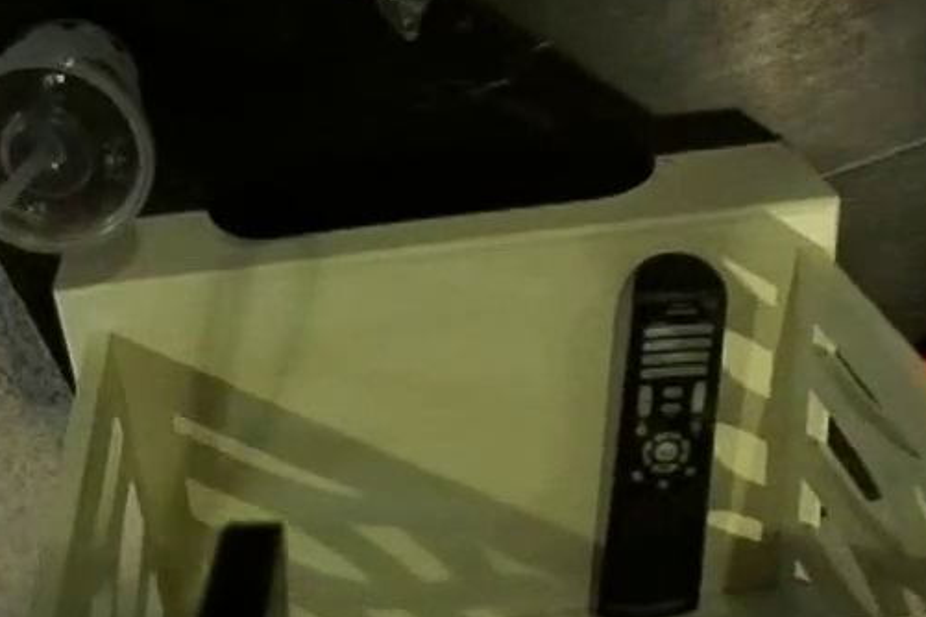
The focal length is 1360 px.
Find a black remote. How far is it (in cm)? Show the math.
Position in the image: (675, 303)
Opposite edges: (615, 433), (712, 443)
Size in pixels = sqrt((712 - 615)^2 + (443 - 433)^2) = 98 px
Real size: about 5.5 cm
Distance = focal length * real size / size in pixels = 1360 * 5.5 / 98 = 76.3 cm
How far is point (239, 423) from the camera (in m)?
0.750
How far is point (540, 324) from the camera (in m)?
0.734
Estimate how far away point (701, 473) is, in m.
0.760
